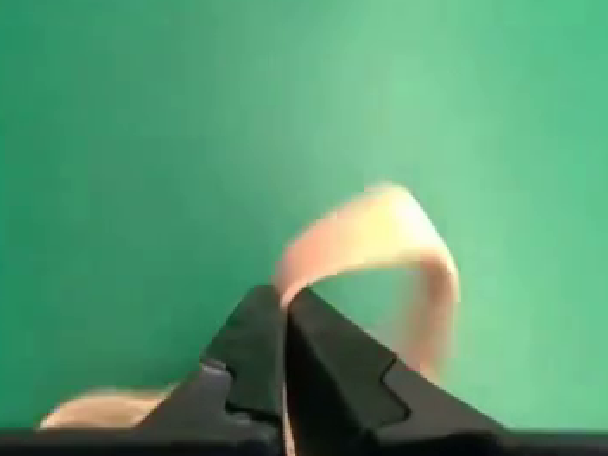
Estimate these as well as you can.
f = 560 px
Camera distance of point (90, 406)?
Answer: The depth is 186 mm.
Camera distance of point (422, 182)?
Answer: The depth is 205 mm.
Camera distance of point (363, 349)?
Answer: The depth is 79 mm.
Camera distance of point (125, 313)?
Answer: The depth is 196 mm.
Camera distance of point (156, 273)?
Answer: The depth is 197 mm.
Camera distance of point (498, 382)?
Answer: The depth is 203 mm.
